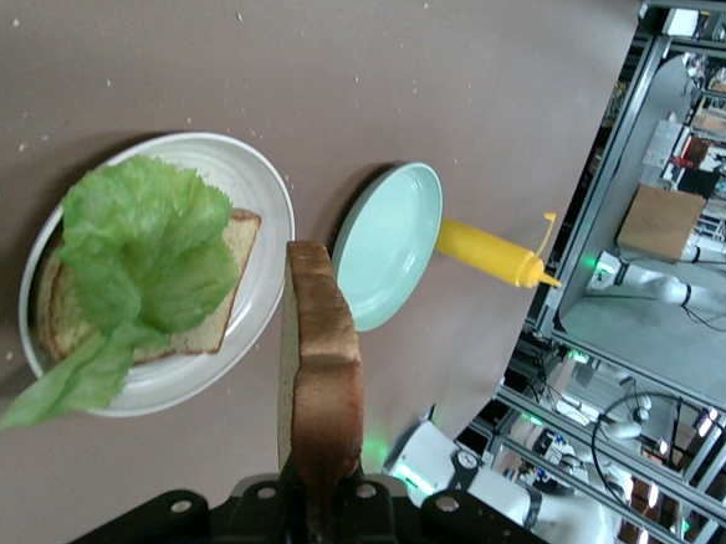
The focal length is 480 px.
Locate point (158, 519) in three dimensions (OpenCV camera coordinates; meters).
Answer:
(-0.045, 0.054, 0.104)

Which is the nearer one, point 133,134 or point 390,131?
point 133,134

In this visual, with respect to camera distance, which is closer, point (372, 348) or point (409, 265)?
point (409, 265)

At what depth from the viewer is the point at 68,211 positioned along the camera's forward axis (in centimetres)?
24.0

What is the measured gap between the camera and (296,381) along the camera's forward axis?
116 millimetres

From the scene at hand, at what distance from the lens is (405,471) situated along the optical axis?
94.8cm

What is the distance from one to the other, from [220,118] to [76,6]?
0.351 ft

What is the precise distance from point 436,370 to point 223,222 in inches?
29.85

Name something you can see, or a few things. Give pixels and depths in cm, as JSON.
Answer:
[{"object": "slice", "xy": [318, 367], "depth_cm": 11.8}]

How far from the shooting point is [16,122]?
23.4 cm

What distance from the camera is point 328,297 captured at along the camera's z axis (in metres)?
0.144

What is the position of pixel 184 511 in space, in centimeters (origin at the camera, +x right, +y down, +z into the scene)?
(-4.0, 5.4, 10.7)

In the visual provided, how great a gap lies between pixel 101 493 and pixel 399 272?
40.0 centimetres

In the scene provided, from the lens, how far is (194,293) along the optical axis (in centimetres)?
31.0

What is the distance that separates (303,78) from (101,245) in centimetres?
20.6

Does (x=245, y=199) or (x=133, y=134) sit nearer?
(x=133, y=134)

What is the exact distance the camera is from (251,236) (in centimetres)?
37.6

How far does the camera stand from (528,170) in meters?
0.961
